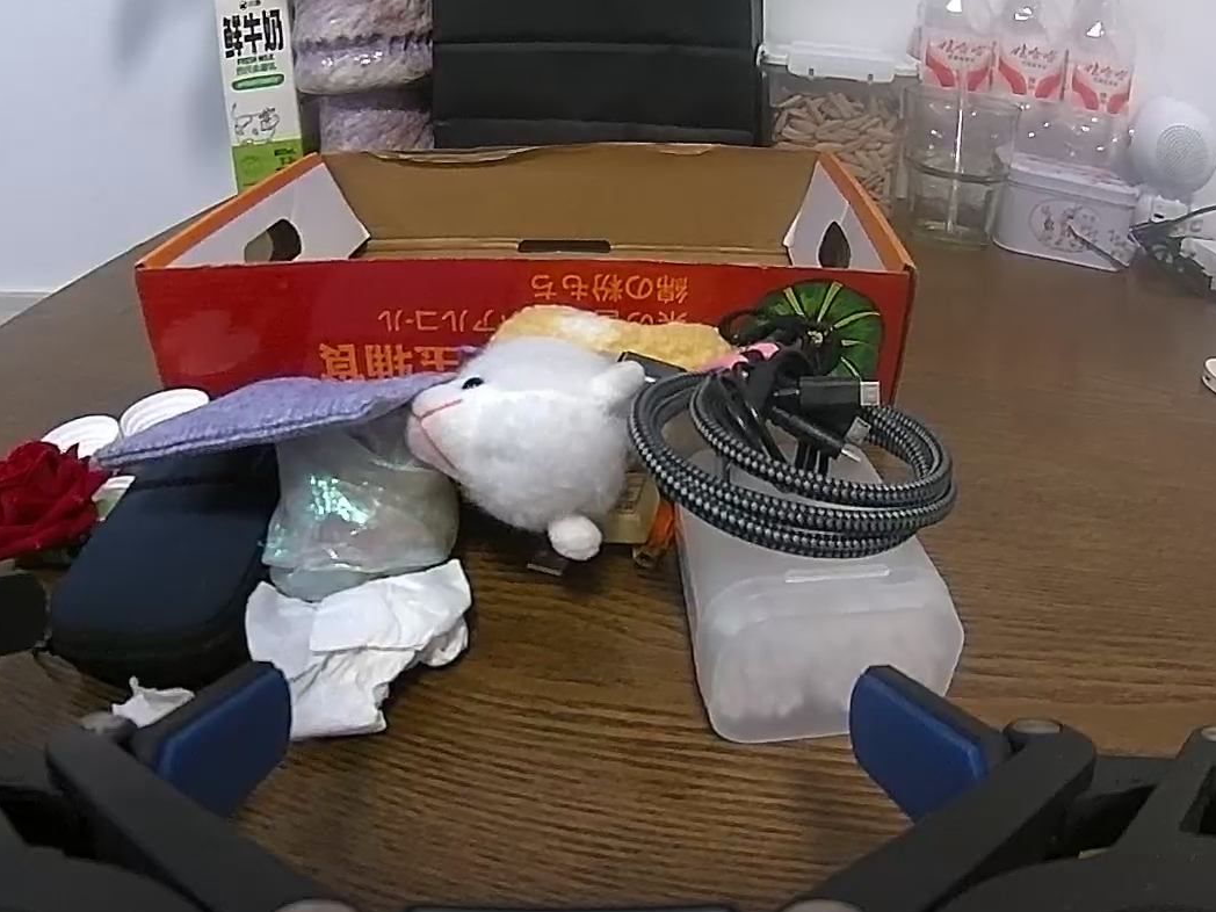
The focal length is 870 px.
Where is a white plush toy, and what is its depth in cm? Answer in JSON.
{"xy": [523, 427], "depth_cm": 22.7}
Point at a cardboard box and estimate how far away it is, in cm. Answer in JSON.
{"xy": [355, 265], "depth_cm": 32.7}
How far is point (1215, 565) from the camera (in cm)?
25.7
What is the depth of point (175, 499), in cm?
26.4
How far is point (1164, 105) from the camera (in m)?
0.53
